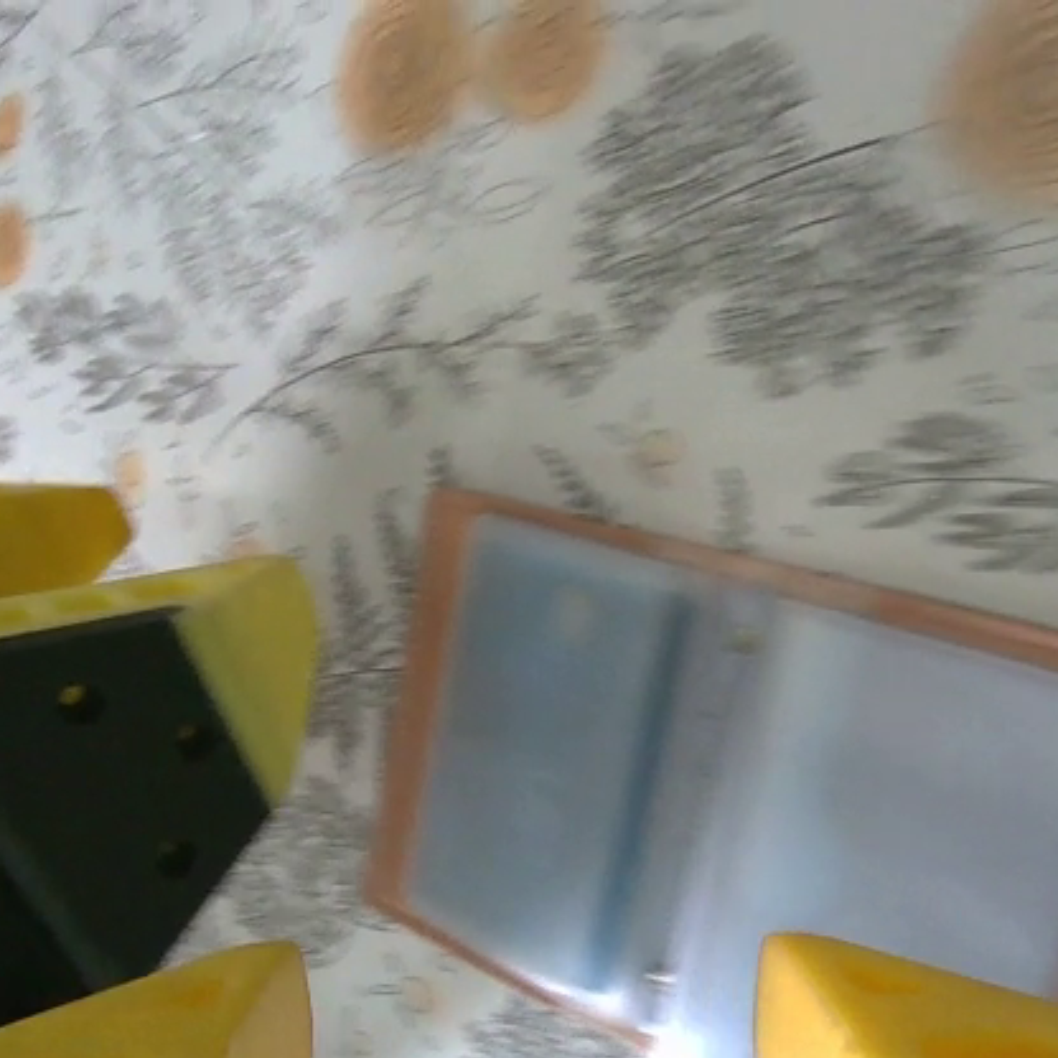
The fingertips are 0.107 m off the tabletop.
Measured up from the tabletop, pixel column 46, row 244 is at 0.000 m.
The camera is 0.184 m above the tabletop.
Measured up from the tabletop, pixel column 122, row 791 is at 0.104 m.
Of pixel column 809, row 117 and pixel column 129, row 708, pixel column 809, row 117 is lower.
